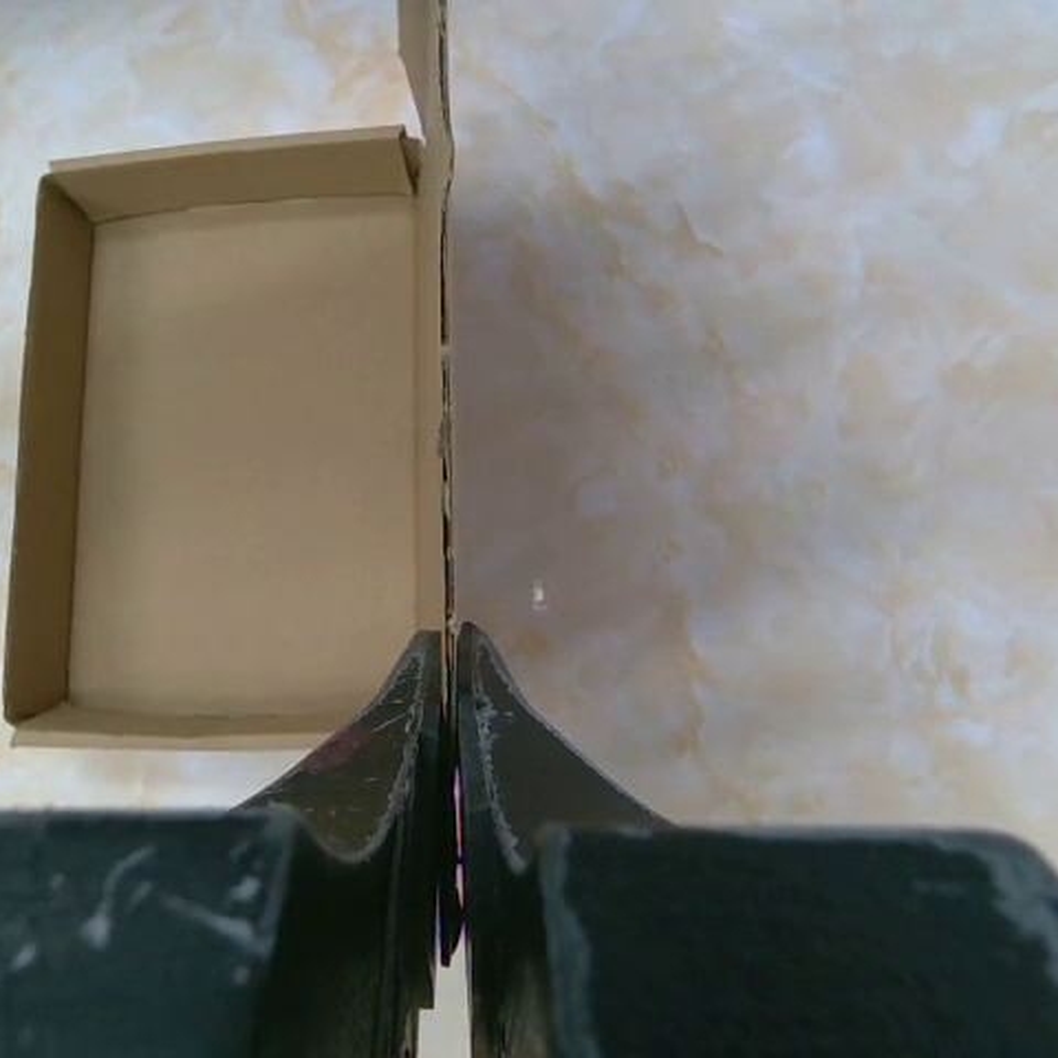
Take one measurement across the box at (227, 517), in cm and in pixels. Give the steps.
Physical size ≈ 20.6 cm
Opposite edges: (226, 746), (229, 144)
Apparent size = √((229 − 226)² + (746 − 144)²) = 602 px
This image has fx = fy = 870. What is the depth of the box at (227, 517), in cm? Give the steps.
Depth = focal length × physical size ÷ apparent size = 870 × 20.6 ÷ 602 = 29.8 cm
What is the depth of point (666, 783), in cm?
28.4
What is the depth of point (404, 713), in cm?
10.5
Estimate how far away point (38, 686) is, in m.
0.292
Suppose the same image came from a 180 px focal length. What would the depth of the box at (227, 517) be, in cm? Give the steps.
Depth = focal length × physical size ÷ apparent size = 180 × 20.6 ÷ 602 = 6.2 cm
